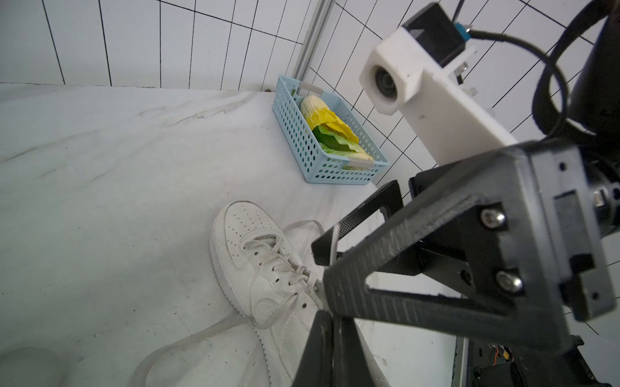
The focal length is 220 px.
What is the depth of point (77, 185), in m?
0.25
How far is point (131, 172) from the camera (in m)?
0.28
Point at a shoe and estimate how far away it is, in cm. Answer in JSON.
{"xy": [272, 291], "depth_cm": 20.0}
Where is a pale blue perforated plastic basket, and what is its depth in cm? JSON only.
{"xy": [325, 168], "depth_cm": 42.8}
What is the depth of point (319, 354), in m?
0.07
